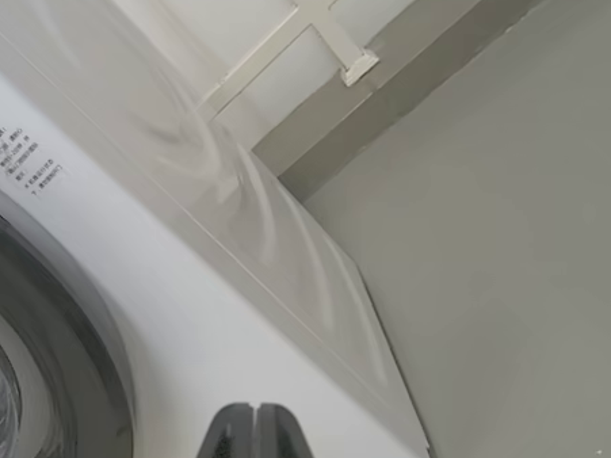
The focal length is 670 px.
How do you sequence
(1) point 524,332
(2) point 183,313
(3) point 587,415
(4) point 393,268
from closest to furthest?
(2) point 183,313 < (3) point 587,415 < (1) point 524,332 < (4) point 393,268

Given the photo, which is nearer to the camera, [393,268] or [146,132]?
[146,132]

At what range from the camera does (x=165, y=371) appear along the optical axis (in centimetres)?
48.4

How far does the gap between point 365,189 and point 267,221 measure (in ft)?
1.617

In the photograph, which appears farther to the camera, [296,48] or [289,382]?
[296,48]

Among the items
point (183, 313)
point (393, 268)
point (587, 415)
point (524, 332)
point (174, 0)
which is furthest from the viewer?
point (174, 0)

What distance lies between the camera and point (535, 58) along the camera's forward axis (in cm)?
104.0

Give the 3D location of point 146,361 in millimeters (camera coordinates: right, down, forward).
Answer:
(-117, 98, 477)

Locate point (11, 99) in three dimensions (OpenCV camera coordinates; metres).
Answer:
(-0.173, -0.076, 0.385)

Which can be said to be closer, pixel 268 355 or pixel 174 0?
pixel 268 355

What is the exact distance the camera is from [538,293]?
68.5 centimetres

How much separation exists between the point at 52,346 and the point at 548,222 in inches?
21.58

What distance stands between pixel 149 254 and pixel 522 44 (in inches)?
33.11

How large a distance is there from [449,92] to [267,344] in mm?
783

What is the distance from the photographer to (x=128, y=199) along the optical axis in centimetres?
42.0

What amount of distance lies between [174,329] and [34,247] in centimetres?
11.7

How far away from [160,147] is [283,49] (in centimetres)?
64.5

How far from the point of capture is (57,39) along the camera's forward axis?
49.0 centimetres

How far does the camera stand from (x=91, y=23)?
1.933 feet

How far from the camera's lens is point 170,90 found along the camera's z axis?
0.664 metres

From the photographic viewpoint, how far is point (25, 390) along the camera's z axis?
1.490 ft

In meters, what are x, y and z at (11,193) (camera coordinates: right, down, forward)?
(-0.186, -0.023, 0.409)

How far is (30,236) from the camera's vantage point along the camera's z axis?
406 mm
